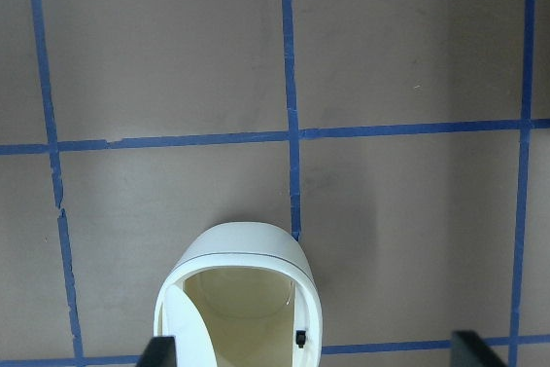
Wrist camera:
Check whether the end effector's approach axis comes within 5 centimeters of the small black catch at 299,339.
No
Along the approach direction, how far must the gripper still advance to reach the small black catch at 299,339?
18.3 centimeters
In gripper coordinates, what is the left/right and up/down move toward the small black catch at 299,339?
Right by 0.5 centimeters, down by 8.2 centimeters
